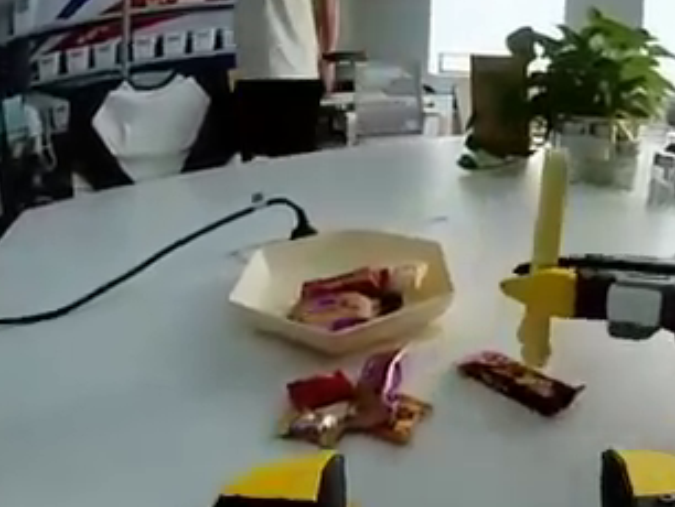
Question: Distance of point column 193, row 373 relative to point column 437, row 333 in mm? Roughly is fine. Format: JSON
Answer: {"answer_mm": 204}

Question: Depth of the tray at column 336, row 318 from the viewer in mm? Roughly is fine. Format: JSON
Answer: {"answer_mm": 377}

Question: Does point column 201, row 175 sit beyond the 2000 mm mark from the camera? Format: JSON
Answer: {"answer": false}

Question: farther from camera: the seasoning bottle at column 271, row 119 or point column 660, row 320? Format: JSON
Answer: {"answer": null}

